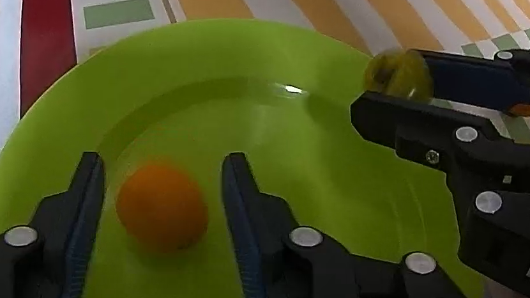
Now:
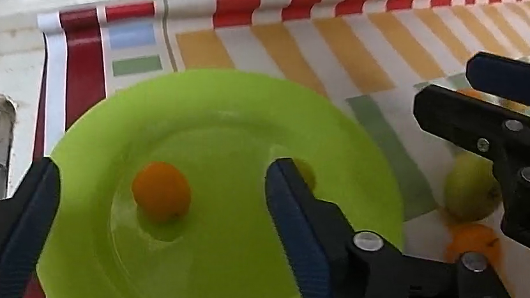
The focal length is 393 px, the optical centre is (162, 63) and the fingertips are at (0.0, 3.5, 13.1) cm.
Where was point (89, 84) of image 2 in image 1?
[52, 41]
